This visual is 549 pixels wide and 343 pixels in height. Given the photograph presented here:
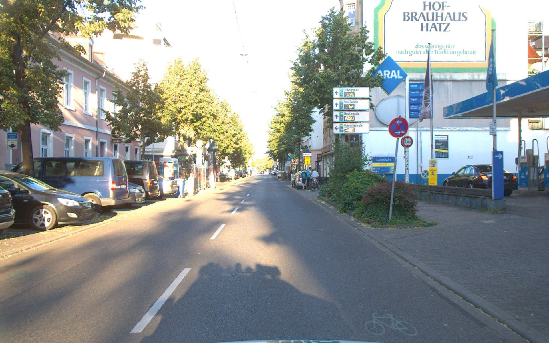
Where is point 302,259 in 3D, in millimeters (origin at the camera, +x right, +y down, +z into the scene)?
(404, 1477, 7905)

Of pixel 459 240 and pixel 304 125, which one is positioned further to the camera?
pixel 304 125

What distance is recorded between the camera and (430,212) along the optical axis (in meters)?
15.4

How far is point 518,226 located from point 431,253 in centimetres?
434

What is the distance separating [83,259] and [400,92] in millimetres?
31231

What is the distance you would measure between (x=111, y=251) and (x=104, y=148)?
28.7 m

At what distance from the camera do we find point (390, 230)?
11.6 metres

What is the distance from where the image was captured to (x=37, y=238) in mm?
10733

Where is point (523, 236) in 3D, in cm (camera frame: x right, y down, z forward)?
(520, 138, 983)

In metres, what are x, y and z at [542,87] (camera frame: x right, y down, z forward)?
(9.87, -2.90, 17.29)

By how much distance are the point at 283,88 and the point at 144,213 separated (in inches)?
1475

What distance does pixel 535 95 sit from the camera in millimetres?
19203

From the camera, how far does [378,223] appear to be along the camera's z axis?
1251 centimetres

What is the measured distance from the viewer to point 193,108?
127 feet

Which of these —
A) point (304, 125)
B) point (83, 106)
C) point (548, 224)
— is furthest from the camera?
point (304, 125)

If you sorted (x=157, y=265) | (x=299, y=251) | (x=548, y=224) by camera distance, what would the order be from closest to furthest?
(x=157, y=265) < (x=299, y=251) < (x=548, y=224)

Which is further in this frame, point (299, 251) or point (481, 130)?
point (481, 130)

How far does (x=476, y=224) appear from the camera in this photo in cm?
1200

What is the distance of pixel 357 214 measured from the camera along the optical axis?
14959 mm

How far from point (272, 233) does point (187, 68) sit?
33380 mm

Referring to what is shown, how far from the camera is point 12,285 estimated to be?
21.1 feet

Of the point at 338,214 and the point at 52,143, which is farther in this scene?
the point at 52,143

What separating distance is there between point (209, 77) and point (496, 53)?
3042 centimetres
